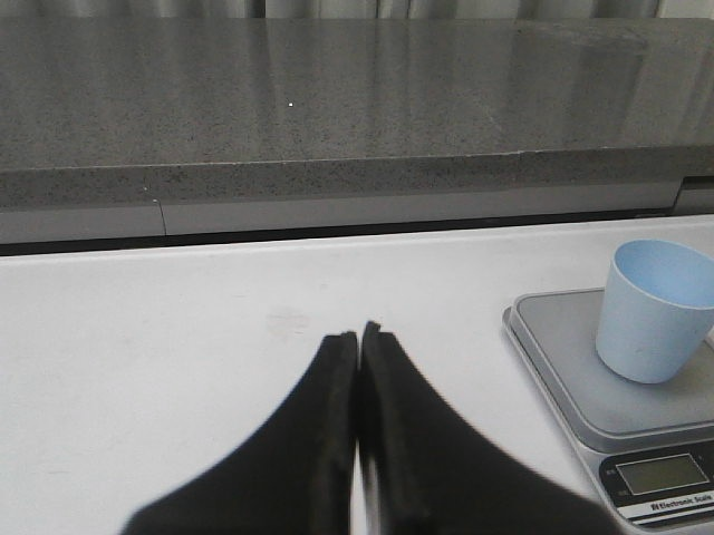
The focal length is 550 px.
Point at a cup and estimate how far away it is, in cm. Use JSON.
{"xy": [658, 301], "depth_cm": 33.8}
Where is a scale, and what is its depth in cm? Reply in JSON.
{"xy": [640, 437], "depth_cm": 36.0}
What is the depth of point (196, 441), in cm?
38.9
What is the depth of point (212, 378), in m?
0.437
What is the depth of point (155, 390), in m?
0.425
